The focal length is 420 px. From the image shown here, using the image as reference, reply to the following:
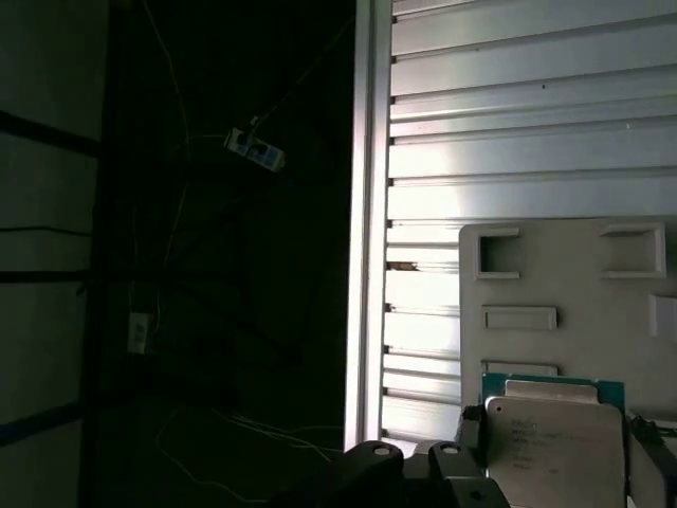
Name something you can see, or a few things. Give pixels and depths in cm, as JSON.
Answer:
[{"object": "grey tray", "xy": [560, 275], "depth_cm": 33.1}, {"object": "cpu", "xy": [552, 439], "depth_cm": 15.1}]

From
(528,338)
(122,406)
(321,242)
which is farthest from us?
(122,406)

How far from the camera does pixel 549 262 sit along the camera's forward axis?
0.334m

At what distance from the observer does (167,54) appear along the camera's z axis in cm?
154.6

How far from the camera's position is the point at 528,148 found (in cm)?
34.9

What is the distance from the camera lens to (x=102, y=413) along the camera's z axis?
1617mm

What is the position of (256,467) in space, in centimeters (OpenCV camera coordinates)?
(-26.0, 66.3, 134.8)

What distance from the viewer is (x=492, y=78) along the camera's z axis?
36.0 cm

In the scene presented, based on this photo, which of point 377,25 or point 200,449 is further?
point 200,449

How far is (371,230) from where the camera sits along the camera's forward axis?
1.271 feet

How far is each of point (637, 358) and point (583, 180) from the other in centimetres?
14.2

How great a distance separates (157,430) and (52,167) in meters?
1.019

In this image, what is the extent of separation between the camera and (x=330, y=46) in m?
1.299

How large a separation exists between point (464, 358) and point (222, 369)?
1204 mm

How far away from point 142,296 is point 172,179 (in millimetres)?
452

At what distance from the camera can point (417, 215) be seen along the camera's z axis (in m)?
0.378

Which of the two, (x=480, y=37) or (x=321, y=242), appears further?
(x=321, y=242)

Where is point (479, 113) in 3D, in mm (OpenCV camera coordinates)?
(124, -129, 363)
